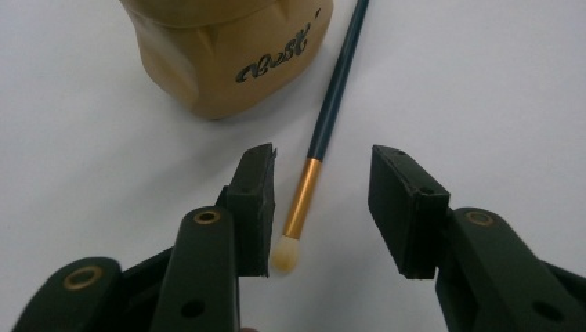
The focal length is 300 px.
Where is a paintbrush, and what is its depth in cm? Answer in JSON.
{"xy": [285, 252], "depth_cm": 12.0}
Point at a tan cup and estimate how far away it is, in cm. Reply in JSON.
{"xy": [227, 49], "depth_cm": 9.3}
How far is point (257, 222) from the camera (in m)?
0.075
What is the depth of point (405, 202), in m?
0.076
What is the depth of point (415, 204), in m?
0.072
